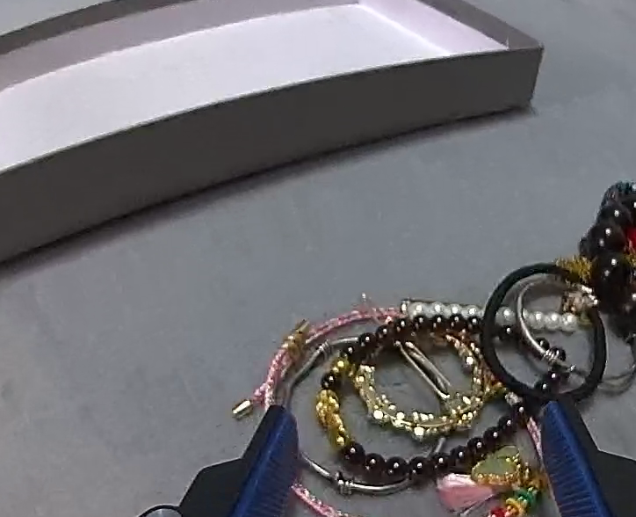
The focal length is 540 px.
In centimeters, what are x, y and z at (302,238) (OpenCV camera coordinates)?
(-0.6, -0.7, 19.4)

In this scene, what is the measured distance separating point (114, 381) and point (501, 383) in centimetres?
11.2

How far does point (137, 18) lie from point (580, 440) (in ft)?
1.133

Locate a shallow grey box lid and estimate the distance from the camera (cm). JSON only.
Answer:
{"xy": [213, 164], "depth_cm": 20.3}

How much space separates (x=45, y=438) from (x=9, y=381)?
2.7 cm

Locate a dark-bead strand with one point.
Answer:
(423, 463)

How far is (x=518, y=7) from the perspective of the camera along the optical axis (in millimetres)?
439

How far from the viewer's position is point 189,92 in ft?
0.912

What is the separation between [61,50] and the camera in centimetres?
30.5

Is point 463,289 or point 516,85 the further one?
point 516,85

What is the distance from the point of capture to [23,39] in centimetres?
28.8

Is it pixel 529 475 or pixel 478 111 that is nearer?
pixel 529 475

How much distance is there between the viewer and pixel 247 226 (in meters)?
0.199

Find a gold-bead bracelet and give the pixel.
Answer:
[423,418]

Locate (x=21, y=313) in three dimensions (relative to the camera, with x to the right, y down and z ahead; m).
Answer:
(-0.104, 0.017, 0.167)

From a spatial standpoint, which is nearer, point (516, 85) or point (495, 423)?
point (495, 423)

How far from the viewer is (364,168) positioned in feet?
0.742

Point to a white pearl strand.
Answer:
(481, 314)

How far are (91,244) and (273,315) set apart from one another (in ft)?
0.259

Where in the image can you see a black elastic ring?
(543, 331)

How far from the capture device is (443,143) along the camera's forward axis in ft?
0.797

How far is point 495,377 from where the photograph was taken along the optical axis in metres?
0.140
